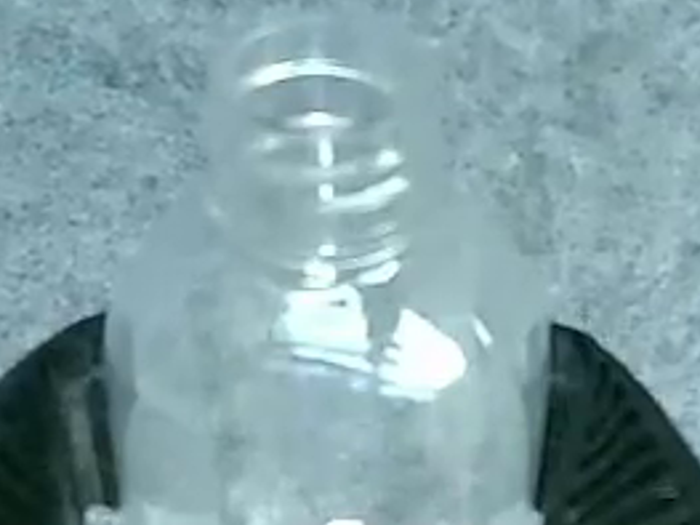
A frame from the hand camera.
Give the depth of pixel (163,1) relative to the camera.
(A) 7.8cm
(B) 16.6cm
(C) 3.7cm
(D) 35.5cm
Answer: B
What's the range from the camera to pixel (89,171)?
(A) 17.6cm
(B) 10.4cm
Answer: A
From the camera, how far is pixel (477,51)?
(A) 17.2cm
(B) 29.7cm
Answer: A
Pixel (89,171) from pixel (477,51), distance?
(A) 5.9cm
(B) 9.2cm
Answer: A
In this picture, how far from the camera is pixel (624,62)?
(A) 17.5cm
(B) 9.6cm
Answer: A
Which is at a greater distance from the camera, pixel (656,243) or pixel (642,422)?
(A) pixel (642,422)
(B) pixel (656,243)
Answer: B
